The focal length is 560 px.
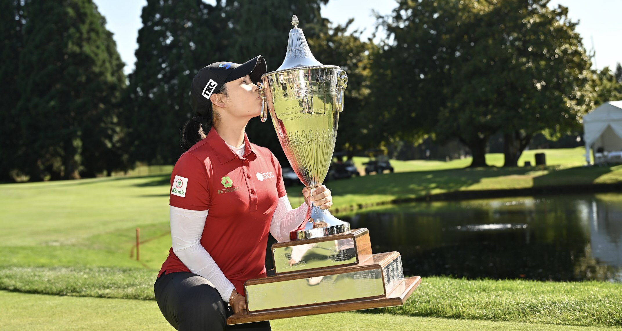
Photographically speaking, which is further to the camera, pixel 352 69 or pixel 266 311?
pixel 352 69

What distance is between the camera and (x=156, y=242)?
46.2 ft

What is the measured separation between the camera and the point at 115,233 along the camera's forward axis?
1474cm

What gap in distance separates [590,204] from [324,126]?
17.7 m

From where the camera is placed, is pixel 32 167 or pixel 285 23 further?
pixel 32 167

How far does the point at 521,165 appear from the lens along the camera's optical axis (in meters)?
44.8

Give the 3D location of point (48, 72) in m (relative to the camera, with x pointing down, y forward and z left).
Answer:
(-7.75, 47.06, 21.84)

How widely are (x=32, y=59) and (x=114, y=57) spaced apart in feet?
31.7

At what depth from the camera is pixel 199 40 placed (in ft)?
148

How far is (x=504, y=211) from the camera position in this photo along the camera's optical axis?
17.6 meters

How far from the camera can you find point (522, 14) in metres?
31.7

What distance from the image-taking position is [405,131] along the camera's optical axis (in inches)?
1437

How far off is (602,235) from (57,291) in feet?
34.6

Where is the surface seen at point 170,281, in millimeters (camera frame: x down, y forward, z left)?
(527, 2572, 640)

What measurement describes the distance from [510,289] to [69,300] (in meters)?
4.56

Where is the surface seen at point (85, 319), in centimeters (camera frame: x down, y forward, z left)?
(134, 491, 196)

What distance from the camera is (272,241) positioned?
582 inches

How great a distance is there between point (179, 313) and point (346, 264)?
0.75 metres

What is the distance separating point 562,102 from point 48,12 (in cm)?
4074

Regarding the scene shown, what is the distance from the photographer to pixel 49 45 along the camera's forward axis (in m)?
47.7

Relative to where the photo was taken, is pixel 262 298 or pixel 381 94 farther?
pixel 381 94

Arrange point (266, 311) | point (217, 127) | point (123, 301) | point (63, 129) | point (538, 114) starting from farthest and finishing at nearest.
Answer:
point (63, 129) → point (538, 114) → point (123, 301) → point (217, 127) → point (266, 311)

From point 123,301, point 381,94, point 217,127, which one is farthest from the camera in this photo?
point 381,94
